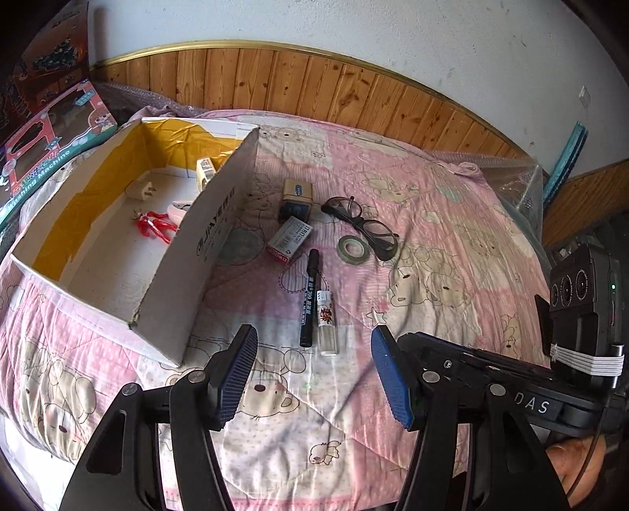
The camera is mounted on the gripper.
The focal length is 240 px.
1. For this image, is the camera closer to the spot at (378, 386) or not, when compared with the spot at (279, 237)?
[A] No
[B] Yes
[B]
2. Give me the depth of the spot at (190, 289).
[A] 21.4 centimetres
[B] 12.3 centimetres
[A]
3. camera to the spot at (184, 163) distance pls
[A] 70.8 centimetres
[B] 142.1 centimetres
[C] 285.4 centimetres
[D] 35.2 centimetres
[D]
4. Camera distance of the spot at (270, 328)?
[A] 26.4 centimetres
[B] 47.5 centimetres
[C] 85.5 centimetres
[A]
